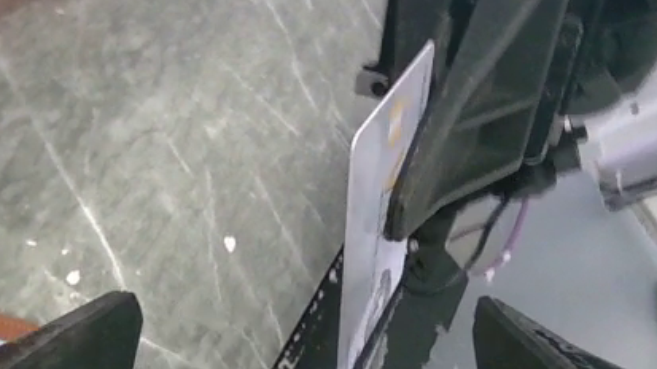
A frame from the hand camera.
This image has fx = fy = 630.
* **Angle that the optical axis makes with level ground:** 44 degrees
